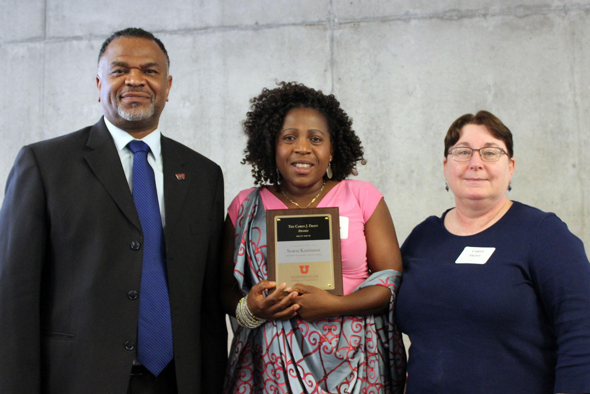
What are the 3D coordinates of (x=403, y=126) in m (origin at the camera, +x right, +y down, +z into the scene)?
(0.87, -0.56, 3.90)

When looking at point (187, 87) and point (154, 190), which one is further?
point (187, 87)

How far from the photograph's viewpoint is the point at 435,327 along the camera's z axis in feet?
6.25

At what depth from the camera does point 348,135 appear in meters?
2.43

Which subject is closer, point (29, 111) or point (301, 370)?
point (301, 370)

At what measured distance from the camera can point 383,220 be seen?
7.10 ft

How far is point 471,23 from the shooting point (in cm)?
389

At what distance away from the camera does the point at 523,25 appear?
12.7 feet

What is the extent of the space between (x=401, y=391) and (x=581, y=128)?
9.22ft

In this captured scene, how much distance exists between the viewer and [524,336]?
1765 mm

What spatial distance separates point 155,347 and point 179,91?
2.71 metres

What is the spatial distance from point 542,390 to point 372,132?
98.6 inches

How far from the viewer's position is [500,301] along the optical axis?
1771 millimetres

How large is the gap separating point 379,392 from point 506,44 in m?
3.06

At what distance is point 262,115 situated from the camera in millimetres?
2400

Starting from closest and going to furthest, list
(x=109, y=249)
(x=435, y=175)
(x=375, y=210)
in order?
(x=109, y=249) → (x=375, y=210) → (x=435, y=175)

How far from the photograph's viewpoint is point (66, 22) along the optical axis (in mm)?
4280

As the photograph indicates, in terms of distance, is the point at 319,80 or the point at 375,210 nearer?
the point at 375,210

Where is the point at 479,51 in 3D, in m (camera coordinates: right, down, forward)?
(1.47, -1.16, 3.88)

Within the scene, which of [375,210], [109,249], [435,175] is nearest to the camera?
[109,249]

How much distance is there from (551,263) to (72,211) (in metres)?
1.76

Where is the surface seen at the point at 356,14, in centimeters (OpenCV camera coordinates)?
(50, -148, 398)

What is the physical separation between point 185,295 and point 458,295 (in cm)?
108
